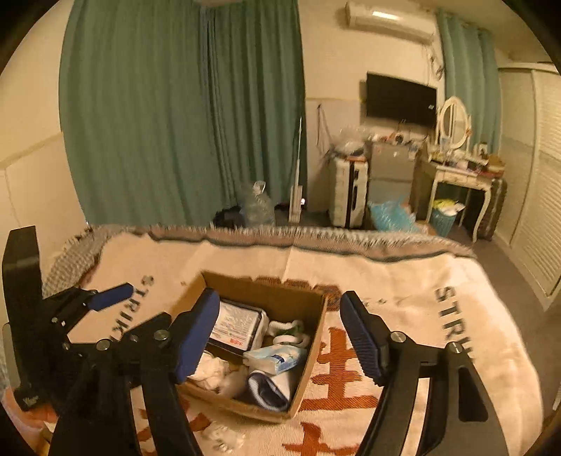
**Locate the bed throw with one point.**
[403, 281]

